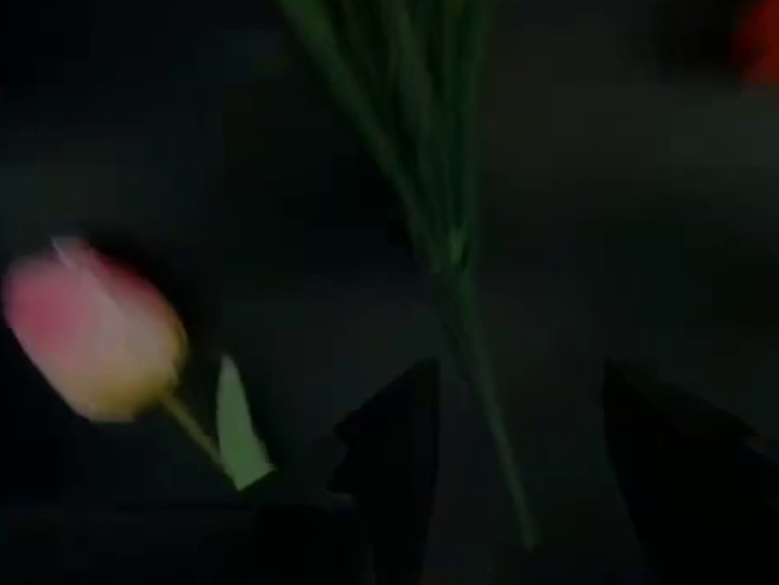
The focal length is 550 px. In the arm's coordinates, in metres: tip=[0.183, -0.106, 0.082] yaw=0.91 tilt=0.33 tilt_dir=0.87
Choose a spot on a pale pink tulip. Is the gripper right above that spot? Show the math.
Pale pink tulip: at (93, 322)
Spot straight below the gripper: (414, 249)
Gap right in the picture ≈ -0.096 m
Gap up in the picture ≈ -0.005 m
Picture right, in the arm's axes = (cos(yaw), sin(yaw)) = (cos(0.91), sin(0.91)) = (0.614, 0.790)
Picture up, in the arm's axes = (-sin(yaw), cos(yaw)) = (-0.790, 0.614)
Move = gap right * picture right + gap up * picture up = -0.096 * (0.614, 0.790) + (-0.005) * (-0.790, 0.614) = (-0.055, -0.079) m
Target = tip + move = (0.183, -0.106) + (-0.055, -0.079) = (0.128, -0.185) m
Length of the move = sqrt((-0.055)^2 + (-0.079)^2) = 0.096 m
Lined up (within 0.02 m)? 0.096 >= 0.02, so no
